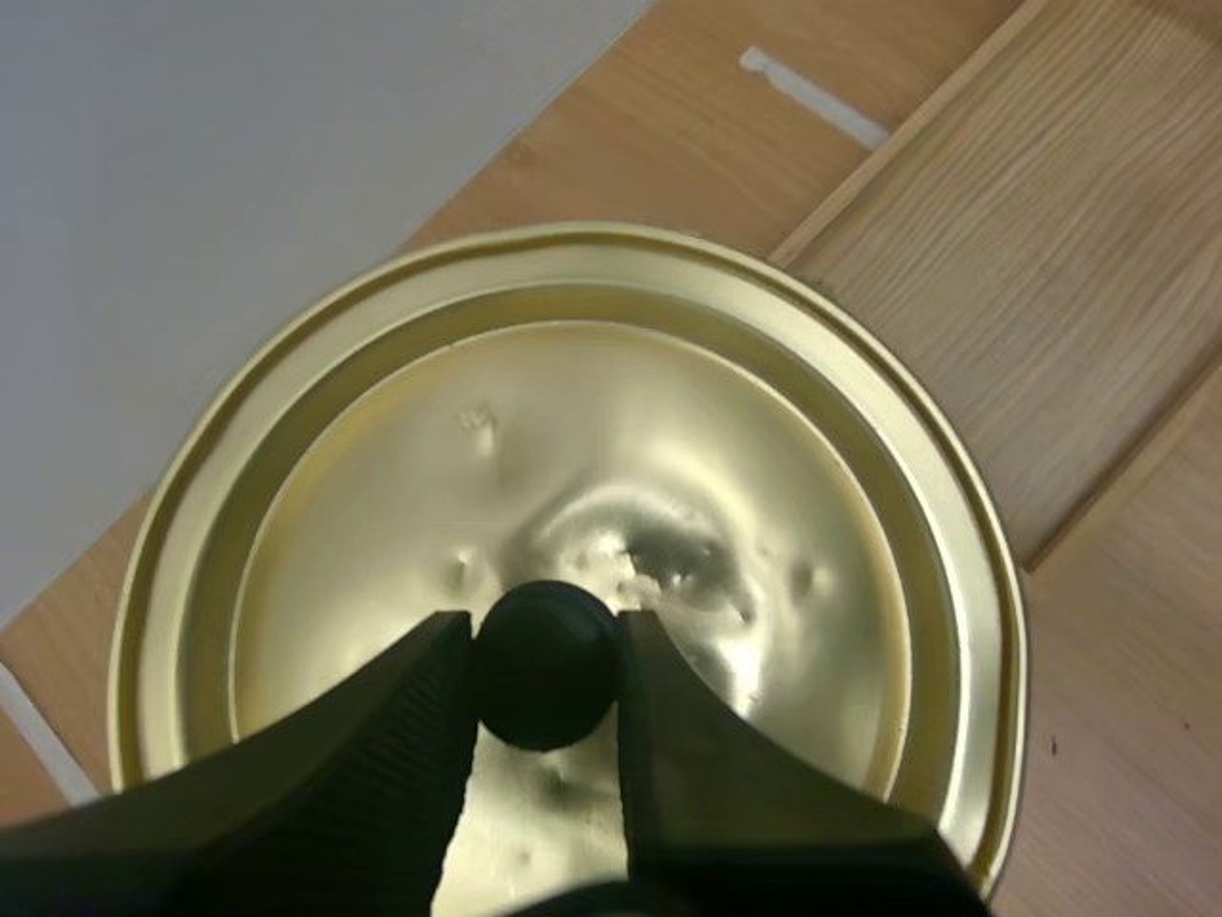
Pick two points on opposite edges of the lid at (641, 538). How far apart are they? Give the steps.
True size ≈ 16.1 cm
Edge pixels: (164, 480), (1019, 584)
Size in pixels = sqrt((1019 - 164)^2 + (584 - 480)^2) = 861 px
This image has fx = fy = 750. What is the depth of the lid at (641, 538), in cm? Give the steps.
Depth = focal length * true size / size in pixels = 750 * 16.1 / 861 = 14.0 cm
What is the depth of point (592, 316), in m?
0.151
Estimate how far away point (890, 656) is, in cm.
13.9
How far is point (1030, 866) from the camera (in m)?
0.255
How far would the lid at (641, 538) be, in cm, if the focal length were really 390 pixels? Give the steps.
Depth = focal length * true size / size in pixels = 390 * 16.1 / 861 = 7.3 cm
